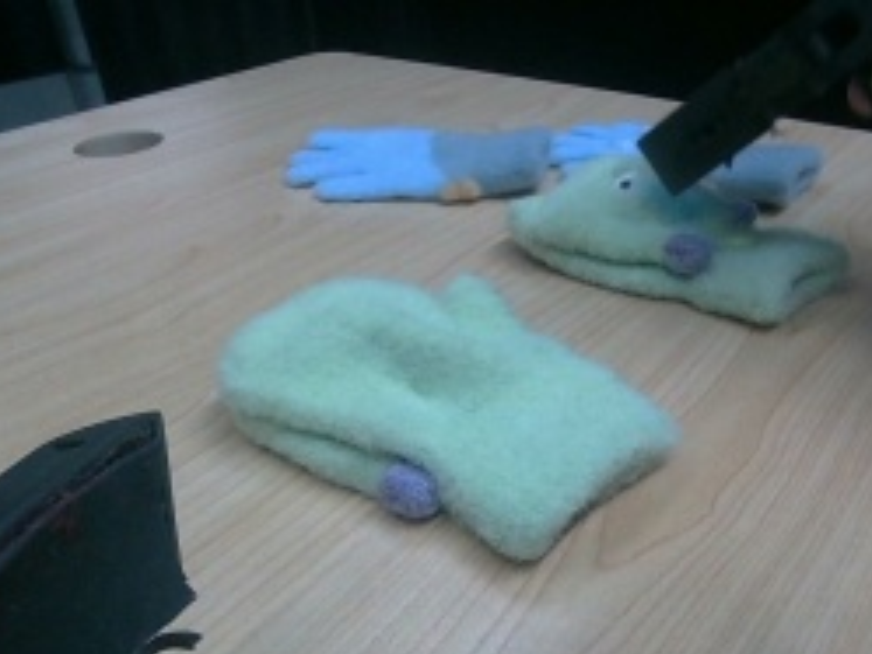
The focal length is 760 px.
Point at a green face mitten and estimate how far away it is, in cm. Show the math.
Position in the image: (393, 382)
Edge pixels: (267, 311), (621, 488)
Apparent size = √((621 - 267)² + (488 - 311)²) = 396 px
True size ≈ 10.8 cm
Depth = focal length × true size / apparent size = 760 × 10.8 / 396 = 20.7 cm
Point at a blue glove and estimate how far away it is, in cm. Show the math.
Position in the image: (362, 166)
Edge pixels: (292, 164), (548, 164)
Apparent size = 548 - 292 = 256 px
True size ≈ 12.9 cm
Depth = focal length × true size / apparent size = 760 × 12.9 / 256 = 38.3 cm
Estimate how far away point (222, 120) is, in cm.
47.8
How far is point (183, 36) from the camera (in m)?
1.436
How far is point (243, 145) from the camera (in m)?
0.432
